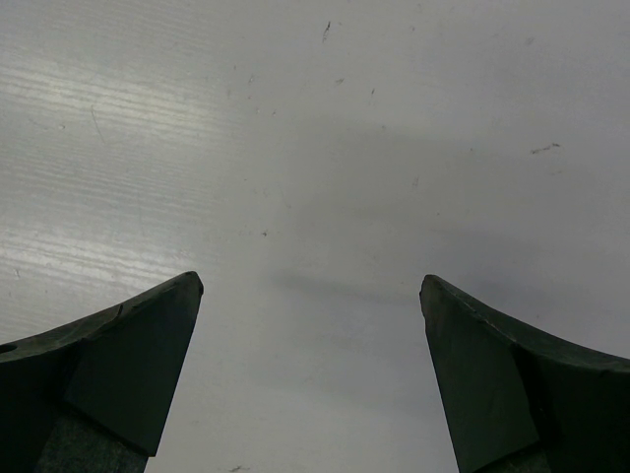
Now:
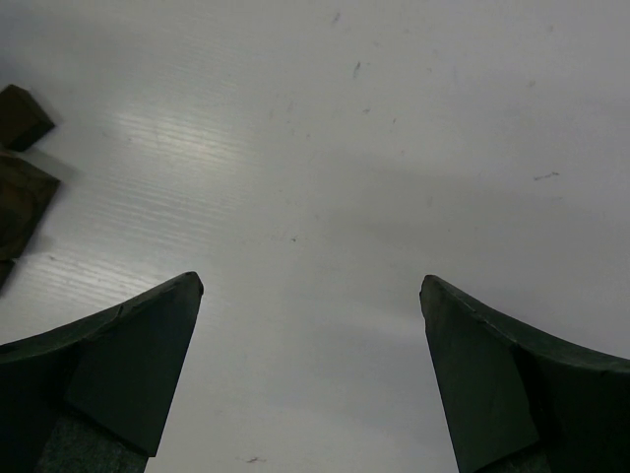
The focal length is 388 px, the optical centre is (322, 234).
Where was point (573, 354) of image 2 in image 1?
on the gripper
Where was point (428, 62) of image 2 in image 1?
[410, 19]
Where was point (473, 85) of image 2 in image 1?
[463, 45]
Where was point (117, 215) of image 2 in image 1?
[59, 216]
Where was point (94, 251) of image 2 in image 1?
[37, 259]
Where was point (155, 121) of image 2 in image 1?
[91, 104]
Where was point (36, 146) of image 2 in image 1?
out of view
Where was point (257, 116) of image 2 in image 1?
[212, 93]
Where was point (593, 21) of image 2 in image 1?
out of view
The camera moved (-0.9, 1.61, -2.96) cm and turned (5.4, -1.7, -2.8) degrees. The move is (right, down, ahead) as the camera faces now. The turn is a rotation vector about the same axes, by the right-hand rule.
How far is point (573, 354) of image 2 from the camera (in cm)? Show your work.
Same point in image 1: it moves with the camera, so can't triangulate
Depth ≈ 7.4 cm
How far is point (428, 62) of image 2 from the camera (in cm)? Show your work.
Same point in image 1: (410, 19)
Lens distortion: small
Without the rotation = (410, 19) rotated by (-5.4, 1.7, 2.8) degrees = (427, 68)
Disparity in y = 68 − 62 = 6 px, too small to triangulate
Depth ≈ 25.8 cm
